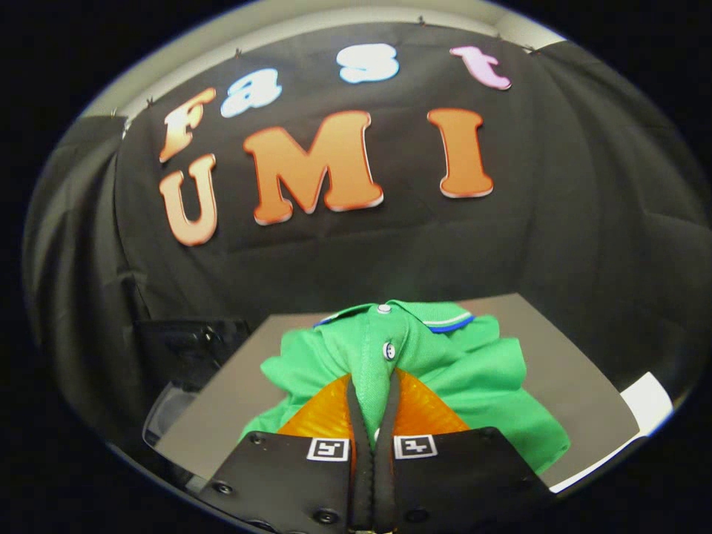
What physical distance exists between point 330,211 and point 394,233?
196 mm

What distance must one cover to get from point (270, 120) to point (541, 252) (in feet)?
3.315

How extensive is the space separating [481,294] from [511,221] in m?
0.288

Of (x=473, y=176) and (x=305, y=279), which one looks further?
(x=305, y=279)

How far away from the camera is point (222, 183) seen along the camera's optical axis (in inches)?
25.64

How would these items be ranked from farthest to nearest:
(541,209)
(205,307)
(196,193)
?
1. (205,307)
2. (196,193)
3. (541,209)

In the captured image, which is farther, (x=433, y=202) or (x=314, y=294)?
(x=314, y=294)

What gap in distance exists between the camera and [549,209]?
573mm

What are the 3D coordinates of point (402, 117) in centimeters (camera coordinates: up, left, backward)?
(49.1, -12.2, -54.3)

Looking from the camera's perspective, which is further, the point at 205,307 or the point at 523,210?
the point at 205,307

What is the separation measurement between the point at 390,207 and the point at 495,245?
13.62 inches

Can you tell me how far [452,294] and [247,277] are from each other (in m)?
0.673

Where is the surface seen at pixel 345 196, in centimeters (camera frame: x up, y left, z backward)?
(22.3, 3.0, -63.1)

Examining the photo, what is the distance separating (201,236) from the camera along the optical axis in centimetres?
72.2

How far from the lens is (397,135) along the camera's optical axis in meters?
0.564

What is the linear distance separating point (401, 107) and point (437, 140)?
159 millimetres

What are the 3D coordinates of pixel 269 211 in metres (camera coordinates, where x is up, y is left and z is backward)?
(0.188, 0.259, -0.663)

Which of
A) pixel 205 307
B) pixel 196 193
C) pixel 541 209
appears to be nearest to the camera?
pixel 541 209

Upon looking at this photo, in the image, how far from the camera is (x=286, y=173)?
0.621 metres

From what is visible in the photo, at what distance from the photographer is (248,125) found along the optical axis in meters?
0.583

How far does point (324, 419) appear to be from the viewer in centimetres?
8.6

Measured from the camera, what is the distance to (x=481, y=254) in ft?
2.139

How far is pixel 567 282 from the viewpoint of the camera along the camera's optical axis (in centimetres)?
63.1
